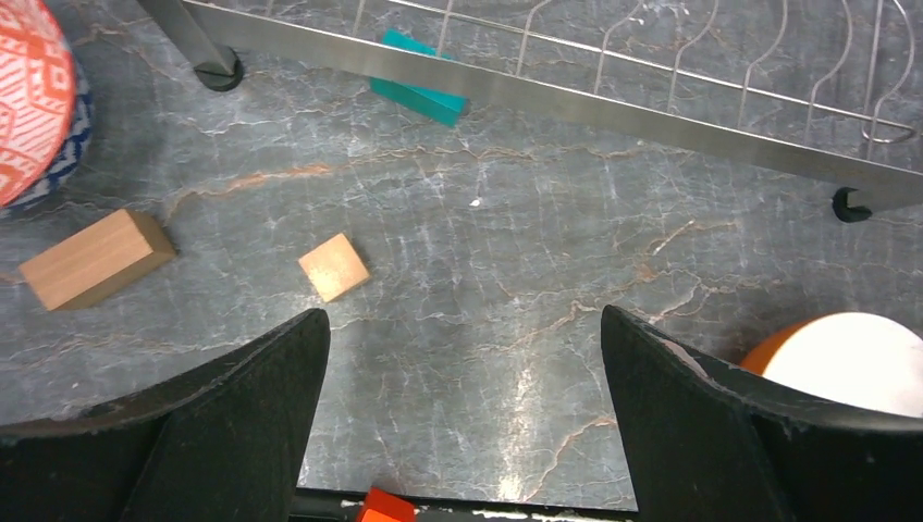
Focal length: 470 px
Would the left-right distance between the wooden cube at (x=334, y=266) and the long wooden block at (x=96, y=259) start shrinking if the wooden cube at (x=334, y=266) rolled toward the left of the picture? Yes.
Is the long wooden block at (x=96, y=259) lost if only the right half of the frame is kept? Yes.
